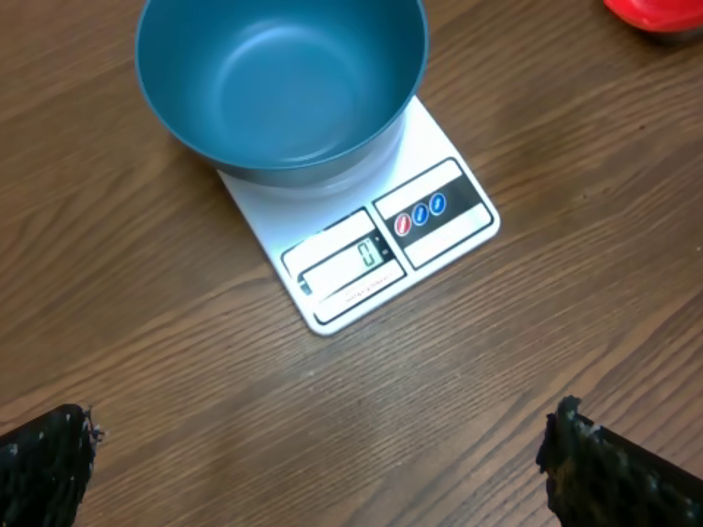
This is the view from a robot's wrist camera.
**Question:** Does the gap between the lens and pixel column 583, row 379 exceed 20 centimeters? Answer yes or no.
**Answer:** yes

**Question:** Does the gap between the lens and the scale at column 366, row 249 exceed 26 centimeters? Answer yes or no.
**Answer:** yes

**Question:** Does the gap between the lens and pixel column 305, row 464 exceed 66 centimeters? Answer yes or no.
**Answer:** no

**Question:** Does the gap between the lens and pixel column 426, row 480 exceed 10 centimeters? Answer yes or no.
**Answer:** yes

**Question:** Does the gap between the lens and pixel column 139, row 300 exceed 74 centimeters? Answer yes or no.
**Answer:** no

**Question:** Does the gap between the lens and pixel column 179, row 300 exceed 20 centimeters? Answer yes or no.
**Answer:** yes

